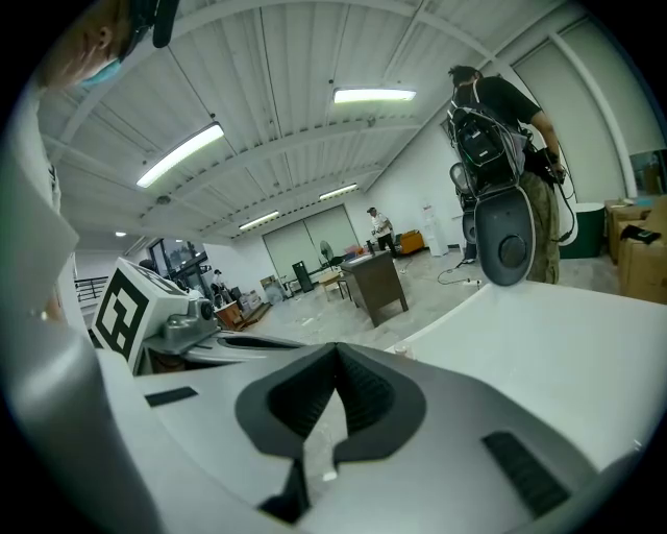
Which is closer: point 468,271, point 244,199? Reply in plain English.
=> I'd say point 468,271.
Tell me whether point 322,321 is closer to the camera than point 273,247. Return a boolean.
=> true
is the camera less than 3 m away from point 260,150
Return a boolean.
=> true
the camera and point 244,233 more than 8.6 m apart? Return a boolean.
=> false
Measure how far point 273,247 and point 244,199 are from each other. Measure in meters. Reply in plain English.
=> The distance is about 1.74 m.
